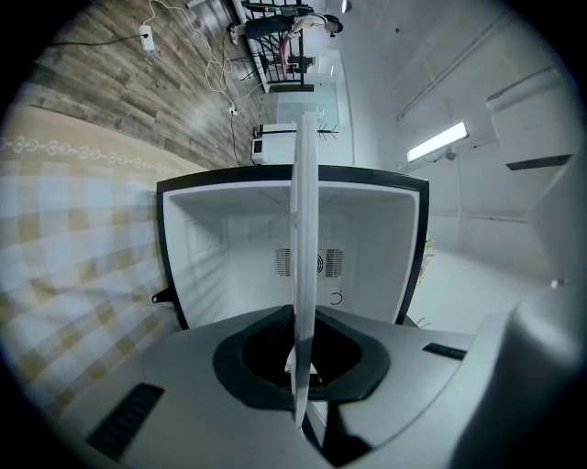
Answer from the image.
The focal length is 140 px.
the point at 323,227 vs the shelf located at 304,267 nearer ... the shelf located at 304,267
